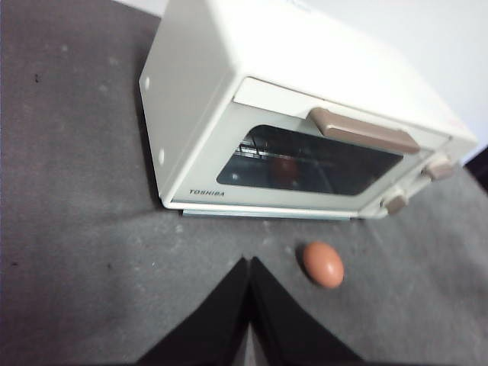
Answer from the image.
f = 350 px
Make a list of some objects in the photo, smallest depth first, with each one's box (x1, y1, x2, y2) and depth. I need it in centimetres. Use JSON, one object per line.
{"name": "white toaster oven", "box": [140, 0, 476, 219], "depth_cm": 28.5}
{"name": "brown egg", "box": [303, 242, 344, 288], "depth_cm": 42.0}

